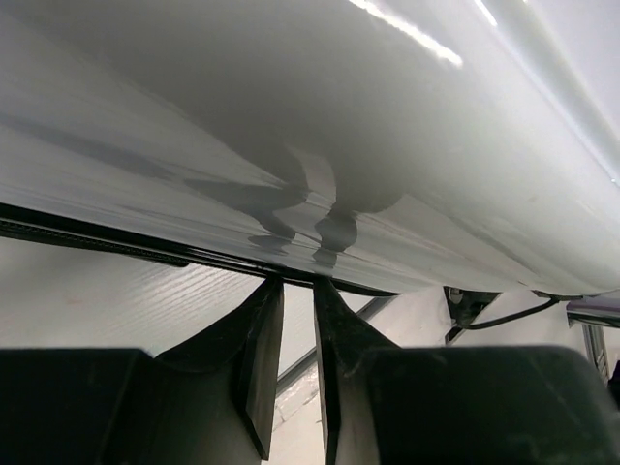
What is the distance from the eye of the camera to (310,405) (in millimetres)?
323

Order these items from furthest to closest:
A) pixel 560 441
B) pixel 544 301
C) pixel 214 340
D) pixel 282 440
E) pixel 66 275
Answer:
pixel 544 301, pixel 282 440, pixel 66 275, pixel 214 340, pixel 560 441

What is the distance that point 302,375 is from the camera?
0.32 m

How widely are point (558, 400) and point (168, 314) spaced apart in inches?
9.83

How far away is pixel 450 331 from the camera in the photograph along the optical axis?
464mm

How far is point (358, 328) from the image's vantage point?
90mm

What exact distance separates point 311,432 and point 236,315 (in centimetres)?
26.9

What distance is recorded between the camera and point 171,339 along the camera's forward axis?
0.25 meters

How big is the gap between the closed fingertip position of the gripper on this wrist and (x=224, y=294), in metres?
0.14

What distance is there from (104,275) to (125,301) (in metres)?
0.02

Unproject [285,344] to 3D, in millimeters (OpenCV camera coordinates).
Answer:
(-23, 87, 310)

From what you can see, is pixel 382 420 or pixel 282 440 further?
pixel 282 440

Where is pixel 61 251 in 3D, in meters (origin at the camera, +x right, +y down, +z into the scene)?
(-0.140, 0.007, 0.209)

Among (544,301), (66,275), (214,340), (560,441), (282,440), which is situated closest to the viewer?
(560,441)

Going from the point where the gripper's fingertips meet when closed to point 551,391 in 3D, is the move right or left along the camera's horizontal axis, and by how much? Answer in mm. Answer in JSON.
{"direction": "right", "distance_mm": 26}

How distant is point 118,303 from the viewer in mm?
230

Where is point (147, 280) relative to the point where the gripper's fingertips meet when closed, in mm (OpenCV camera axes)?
(-99, 11, 91)

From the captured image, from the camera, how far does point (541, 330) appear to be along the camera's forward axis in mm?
639

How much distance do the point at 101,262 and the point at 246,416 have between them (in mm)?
193

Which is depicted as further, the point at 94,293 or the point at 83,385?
the point at 94,293

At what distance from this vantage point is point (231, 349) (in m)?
0.08

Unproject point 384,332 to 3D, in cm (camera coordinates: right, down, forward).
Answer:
(7.2, 9.6, 38.4)

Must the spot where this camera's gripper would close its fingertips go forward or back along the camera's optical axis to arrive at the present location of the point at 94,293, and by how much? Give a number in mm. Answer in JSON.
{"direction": "forward", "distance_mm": 72}

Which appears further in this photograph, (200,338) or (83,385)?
(200,338)

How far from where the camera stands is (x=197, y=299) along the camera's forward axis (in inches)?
10.32

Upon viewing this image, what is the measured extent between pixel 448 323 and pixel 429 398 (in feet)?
1.52
